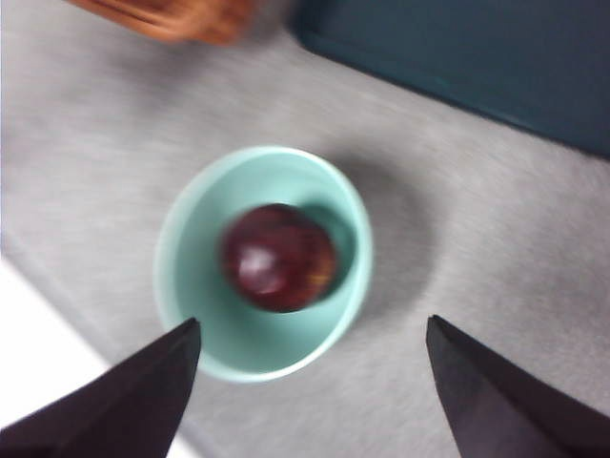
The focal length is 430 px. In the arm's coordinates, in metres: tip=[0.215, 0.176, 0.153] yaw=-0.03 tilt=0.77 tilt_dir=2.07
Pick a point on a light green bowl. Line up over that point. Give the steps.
Light green bowl: at (251, 343)
Going straight down, the gripper lands at: (415, 341)
Offset right in the image ≈ -0.083 m
Offset up in the image ≈ -0.003 m
Image right, in the arm's axes = (cos(yaw), sin(yaw)) = (cos(-0.03), sin(-0.03)) = (1.000, -0.030)
Image up, in the arm's axes = (-sin(yaw), cos(yaw)) = (0.030, 1.000)
Move = offset right × image right + offset up × image up = -0.083 × (1.000, -0.030) + (-0.003) × (0.030, 1.000) = (-0.083, -0.001) m
Target = tip + move = (0.215, 0.176) + (-0.083, -0.001) = (0.132, 0.175) m
Distance to move = √((-0.083)² + (-0.001)²) = 0.083 m
Lined up before the move (within 0.02 m)? 0.083 ≥ 0.02, so no
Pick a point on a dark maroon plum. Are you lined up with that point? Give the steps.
Dark maroon plum: at (278, 258)
Going straight down, the gripper lands at: (415, 341)
Offset right in the image ≈ -0.054 m
Offset up in the image ≈ 0.038 m
Image right, in the arm's axes = (cos(yaw), sin(yaw)) = (cos(-0.03), sin(-0.03)) = (1.000, -0.030)
Image up, in the arm's axes = (-sin(yaw), cos(yaw)) = (0.030, 1.000)
Move = offset right × image right + offset up × image up = -0.054 × (1.000, -0.030) + 0.038 × (0.030, 1.000) = (-0.053, 0.040) m
Target = tip + move = (0.215, 0.176) + (-0.053, 0.040) = (0.162, 0.216) m
Distance to move = √((-0.053)² + 0.040²) = 0.066 m
Lined up (within 0.02 m)? 0.066 ≥ 0.02, so no
